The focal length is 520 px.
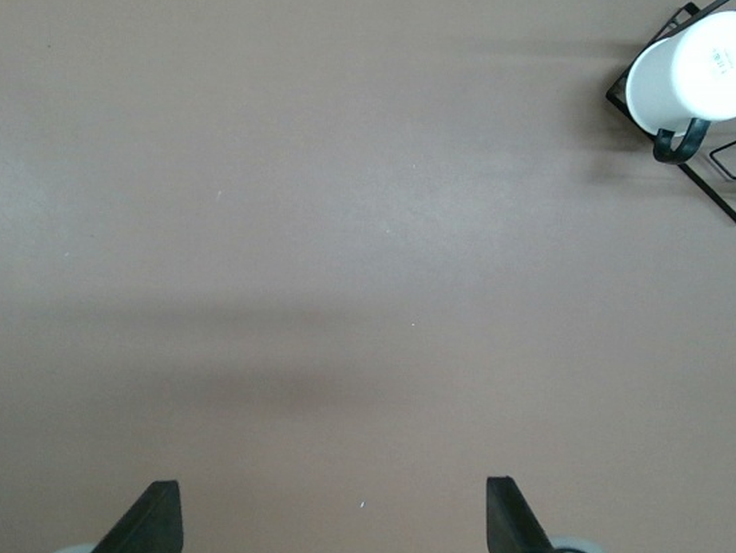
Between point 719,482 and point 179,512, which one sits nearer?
point 179,512

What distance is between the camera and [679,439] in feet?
2.005

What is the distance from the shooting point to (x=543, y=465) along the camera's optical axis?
0.611 metres

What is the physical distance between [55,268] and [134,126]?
7.29 inches

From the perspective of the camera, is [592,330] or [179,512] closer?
[179,512]

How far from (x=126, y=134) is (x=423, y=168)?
1.098 feet

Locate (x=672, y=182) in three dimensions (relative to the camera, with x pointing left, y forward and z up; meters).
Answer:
(-0.350, 0.593, 0.108)

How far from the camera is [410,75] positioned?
583 mm

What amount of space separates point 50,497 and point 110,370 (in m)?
0.174

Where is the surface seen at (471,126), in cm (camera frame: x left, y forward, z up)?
(-11.7, 58.7, 16.8)

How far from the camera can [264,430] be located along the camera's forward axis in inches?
23.75

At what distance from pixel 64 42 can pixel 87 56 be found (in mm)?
29

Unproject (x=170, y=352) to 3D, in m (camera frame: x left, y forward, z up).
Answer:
(0.229, 0.596, -0.089)

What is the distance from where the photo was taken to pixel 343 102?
0.584 m

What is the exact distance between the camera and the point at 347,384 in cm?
60.2

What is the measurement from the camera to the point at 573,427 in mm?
609

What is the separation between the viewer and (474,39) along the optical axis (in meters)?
0.581

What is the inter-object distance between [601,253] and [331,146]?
0.334m

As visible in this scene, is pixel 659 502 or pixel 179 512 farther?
pixel 659 502

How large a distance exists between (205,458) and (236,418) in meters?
0.062

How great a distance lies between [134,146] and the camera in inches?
22.95
